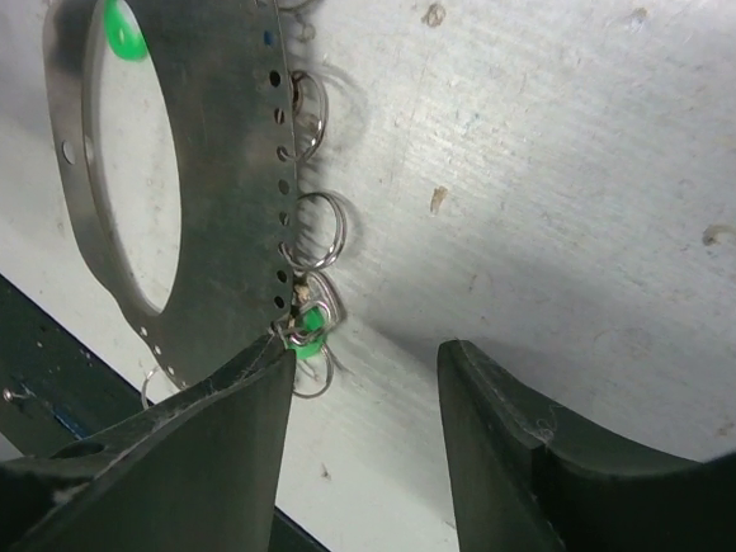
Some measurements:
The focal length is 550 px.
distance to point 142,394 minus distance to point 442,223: 112 millimetres
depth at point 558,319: 135 millimetres
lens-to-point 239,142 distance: 163 millimetres
